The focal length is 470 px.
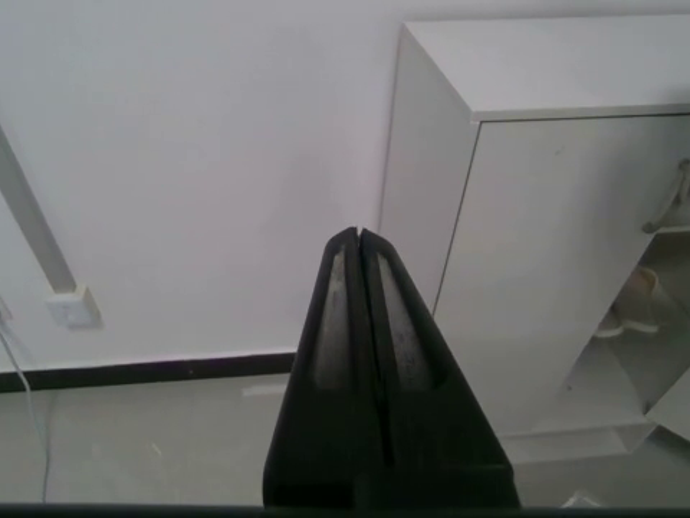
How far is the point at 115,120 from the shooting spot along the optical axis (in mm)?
585

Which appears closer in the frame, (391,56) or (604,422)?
(391,56)

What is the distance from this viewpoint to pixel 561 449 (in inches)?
35.81

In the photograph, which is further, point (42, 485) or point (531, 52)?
point (42, 485)

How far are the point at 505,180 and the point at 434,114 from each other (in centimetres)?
10.4

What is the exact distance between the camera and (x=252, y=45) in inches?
21.80

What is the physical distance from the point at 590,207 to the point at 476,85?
16.4 cm

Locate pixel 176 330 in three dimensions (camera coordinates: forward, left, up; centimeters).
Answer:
(85.3, 31.4, -13.2)

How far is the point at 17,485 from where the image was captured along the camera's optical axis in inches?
31.49

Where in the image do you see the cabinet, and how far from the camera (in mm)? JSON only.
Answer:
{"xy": [552, 216], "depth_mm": 457}

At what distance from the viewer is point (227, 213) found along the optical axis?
0.701 m

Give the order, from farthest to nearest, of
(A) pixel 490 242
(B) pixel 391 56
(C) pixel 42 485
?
(C) pixel 42 485, (B) pixel 391 56, (A) pixel 490 242

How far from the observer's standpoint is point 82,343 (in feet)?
2.766

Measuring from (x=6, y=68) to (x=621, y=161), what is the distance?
2.183 ft

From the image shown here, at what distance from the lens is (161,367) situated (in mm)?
906

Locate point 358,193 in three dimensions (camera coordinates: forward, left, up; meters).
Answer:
(0.711, -0.019, 0.098)

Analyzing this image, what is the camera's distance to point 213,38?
1.779 feet

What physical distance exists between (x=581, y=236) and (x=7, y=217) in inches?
29.41

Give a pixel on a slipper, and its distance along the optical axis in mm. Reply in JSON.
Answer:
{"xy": [640, 300], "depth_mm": 755}
